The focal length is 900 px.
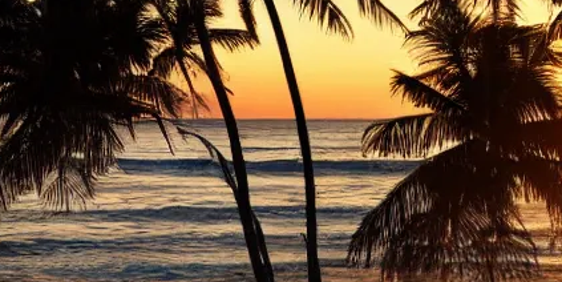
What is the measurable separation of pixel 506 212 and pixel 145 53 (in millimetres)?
6784

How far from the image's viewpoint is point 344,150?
77671 mm

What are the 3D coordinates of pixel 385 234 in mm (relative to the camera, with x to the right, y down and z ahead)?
(1840, 1672, 16392)

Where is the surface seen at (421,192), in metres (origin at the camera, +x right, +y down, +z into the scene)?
(2.34, 0.86, 15.59)

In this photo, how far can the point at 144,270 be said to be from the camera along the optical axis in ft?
78.4

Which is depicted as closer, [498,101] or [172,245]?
[498,101]

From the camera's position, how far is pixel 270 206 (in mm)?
40570

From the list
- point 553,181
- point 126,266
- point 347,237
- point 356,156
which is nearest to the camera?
point 553,181

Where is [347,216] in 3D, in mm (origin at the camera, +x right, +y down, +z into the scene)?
(2669, 3086, 37533)

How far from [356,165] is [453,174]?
151ft

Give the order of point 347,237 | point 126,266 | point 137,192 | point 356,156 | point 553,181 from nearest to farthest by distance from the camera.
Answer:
point 553,181, point 126,266, point 347,237, point 137,192, point 356,156

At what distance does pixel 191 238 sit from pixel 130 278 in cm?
754

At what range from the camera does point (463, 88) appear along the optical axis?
51.9 ft

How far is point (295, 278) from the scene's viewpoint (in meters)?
22.0

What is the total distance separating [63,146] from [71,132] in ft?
1.01

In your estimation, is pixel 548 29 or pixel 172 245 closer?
pixel 548 29

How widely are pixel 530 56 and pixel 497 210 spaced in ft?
8.71

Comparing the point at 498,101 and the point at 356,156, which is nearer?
the point at 498,101

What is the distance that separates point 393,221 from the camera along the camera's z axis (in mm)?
15567

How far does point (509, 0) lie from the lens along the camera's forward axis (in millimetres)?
23072

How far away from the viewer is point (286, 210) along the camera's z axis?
39.2 meters

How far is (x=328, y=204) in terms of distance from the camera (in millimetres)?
41748

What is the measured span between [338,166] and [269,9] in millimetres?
48989
